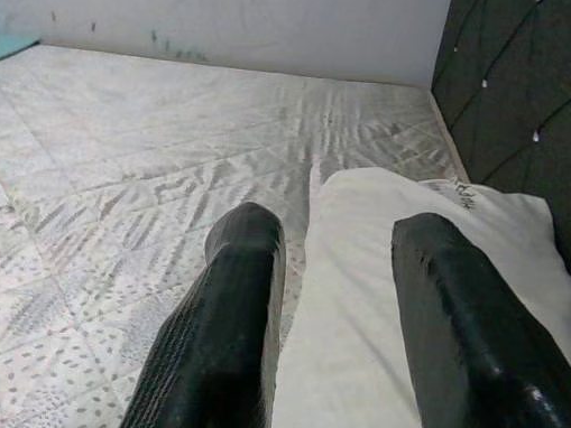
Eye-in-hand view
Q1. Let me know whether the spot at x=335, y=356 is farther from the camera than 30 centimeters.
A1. Yes

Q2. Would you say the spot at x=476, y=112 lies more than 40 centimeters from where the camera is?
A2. Yes

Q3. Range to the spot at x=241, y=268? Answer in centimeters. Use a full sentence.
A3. Relative to the camera, the spot at x=241, y=268 sits at a depth of 7.2 centimeters.

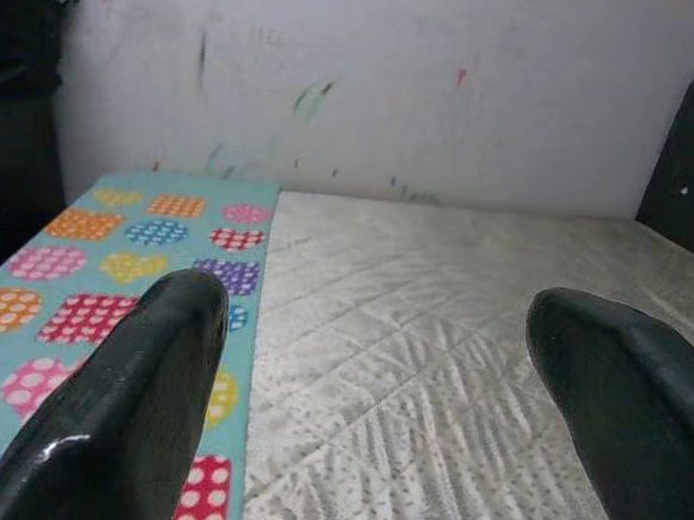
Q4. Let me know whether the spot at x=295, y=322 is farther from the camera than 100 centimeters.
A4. No

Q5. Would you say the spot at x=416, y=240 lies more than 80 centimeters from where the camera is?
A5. Yes

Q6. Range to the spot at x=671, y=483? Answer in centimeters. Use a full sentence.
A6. Relative to the camera, the spot at x=671, y=483 sits at a depth of 6.2 centimeters.

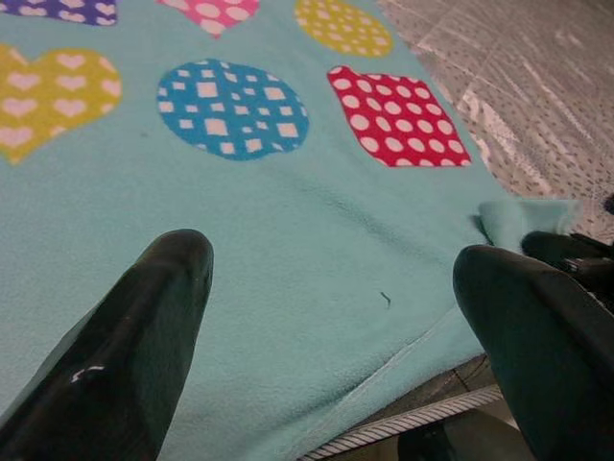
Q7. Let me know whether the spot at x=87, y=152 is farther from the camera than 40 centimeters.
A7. No

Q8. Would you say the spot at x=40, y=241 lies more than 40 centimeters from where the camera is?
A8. No

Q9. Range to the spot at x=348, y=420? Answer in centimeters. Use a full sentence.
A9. Relative to the camera, the spot at x=348, y=420 sits at a depth of 22.3 centimeters.

